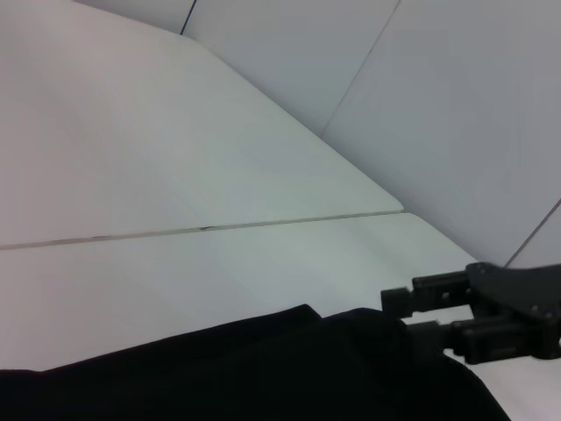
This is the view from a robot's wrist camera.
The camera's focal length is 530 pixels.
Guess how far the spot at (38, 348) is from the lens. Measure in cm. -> It's about 27.7 centimeters away.
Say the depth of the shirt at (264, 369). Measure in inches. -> The camera is 12.6 inches from the shirt at (264, 369).
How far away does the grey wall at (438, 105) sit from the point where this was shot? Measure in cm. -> 83.4 centimeters, roughly.
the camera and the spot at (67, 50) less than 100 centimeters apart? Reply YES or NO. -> YES
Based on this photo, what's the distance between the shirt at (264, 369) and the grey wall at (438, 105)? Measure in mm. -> approx 633 millimeters
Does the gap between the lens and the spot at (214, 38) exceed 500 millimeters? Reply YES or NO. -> YES
